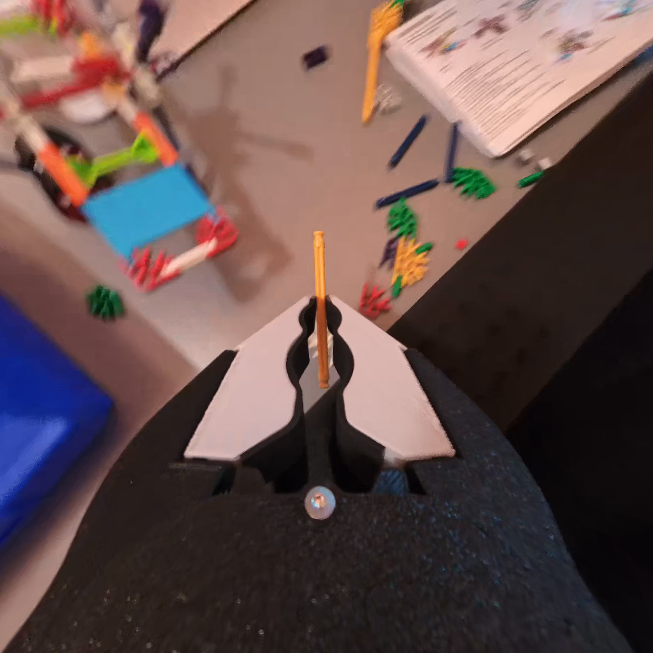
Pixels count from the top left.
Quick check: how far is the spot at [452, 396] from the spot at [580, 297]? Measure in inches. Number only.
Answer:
7.2
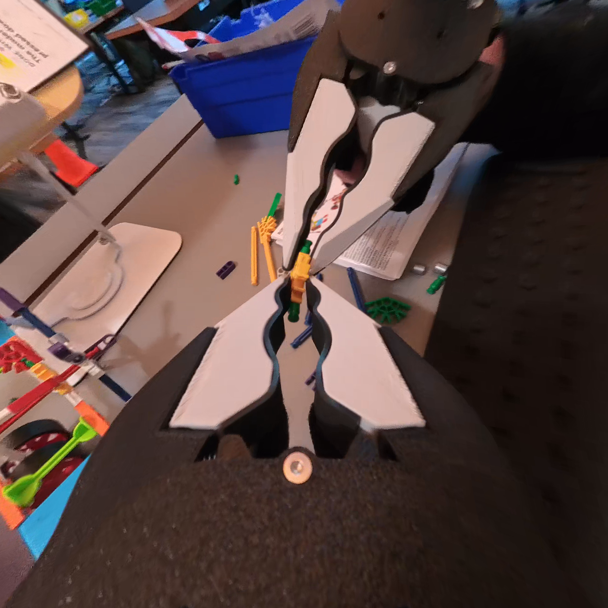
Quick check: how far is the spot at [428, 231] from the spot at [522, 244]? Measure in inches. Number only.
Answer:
2.9
